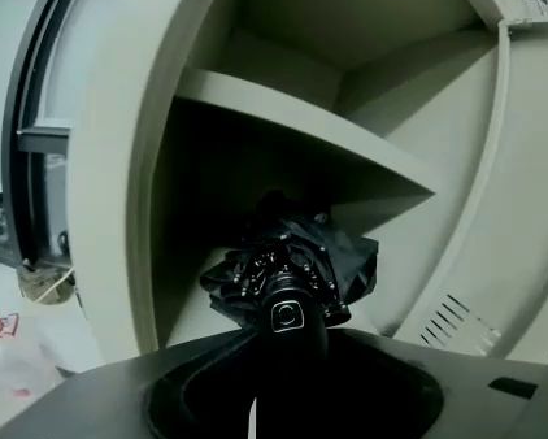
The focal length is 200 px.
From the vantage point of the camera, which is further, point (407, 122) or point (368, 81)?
point (368, 81)

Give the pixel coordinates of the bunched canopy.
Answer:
(304, 261)

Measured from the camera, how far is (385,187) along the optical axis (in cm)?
26.5

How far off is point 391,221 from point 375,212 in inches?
1.36

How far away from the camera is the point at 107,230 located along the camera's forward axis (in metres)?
0.070

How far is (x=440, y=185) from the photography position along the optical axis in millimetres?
180

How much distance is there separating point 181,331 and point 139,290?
0.305ft

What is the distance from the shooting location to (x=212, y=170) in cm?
43.0

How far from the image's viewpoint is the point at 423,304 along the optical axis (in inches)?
6.32

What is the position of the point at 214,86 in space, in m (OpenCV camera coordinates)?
(-0.040, -0.090, 0.118)

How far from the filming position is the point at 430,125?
20.3 cm

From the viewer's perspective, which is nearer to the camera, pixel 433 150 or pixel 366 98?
pixel 433 150

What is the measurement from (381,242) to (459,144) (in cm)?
16.0

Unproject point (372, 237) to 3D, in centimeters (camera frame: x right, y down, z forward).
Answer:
(14.7, 2.5, 27.3)

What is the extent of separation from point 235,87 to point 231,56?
14.80 inches

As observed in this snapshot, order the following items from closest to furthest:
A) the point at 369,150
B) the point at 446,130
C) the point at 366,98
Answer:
the point at 369,150, the point at 446,130, the point at 366,98

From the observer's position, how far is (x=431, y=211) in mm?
185

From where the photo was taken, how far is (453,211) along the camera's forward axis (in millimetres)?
158
